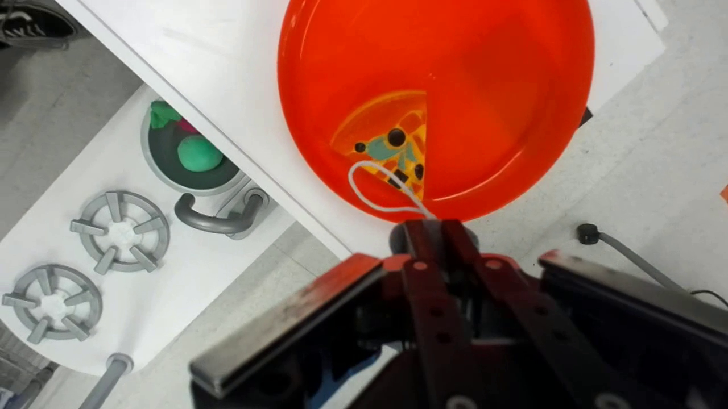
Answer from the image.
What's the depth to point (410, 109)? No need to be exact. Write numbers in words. Twenty-four centimetres
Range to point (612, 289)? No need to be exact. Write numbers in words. Eleven centimetres
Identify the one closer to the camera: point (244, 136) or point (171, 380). Point (244, 136)
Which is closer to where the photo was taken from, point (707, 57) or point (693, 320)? Point (693, 320)
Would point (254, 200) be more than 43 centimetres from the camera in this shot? Yep
